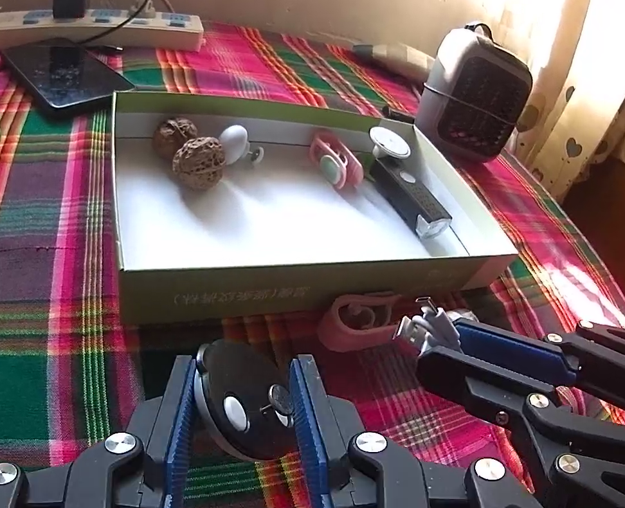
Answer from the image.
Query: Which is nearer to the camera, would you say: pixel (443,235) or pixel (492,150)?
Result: pixel (443,235)
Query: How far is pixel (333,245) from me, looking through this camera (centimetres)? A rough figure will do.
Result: 23 cm
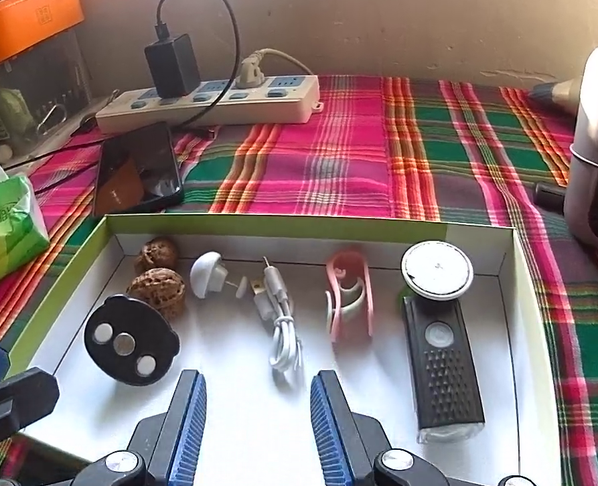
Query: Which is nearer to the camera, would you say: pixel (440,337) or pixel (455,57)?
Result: pixel (440,337)
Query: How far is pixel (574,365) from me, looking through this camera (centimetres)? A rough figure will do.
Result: 17 cm
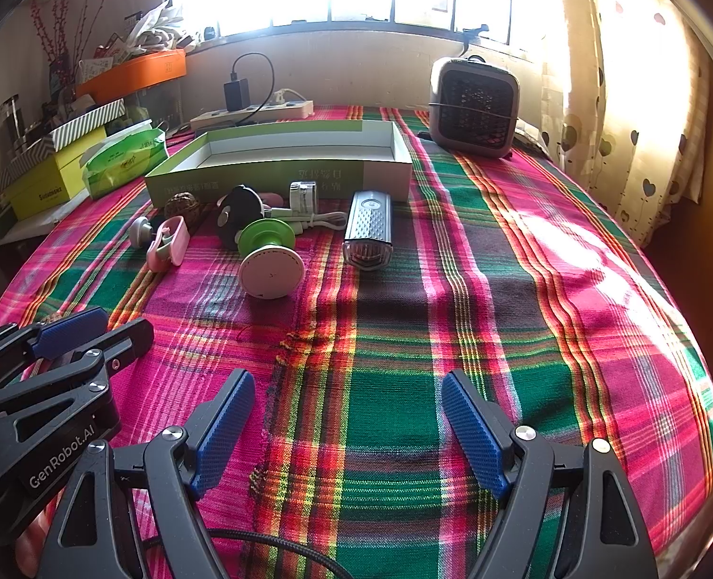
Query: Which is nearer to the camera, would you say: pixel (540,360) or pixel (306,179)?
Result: pixel (540,360)
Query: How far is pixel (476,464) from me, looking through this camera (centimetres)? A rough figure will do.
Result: 7 cm
